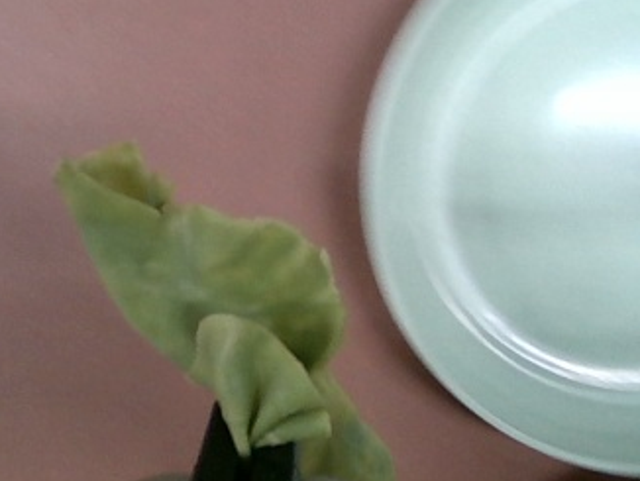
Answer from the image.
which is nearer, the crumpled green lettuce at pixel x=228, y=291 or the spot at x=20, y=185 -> The crumpled green lettuce at pixel x=228, y=291.
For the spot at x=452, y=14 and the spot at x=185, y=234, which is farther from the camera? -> The spot at x=452, y=14.
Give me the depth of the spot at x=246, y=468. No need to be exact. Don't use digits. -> Fourteen centimetres.
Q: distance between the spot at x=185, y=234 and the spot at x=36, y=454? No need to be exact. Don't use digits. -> Nineteen centimetres.
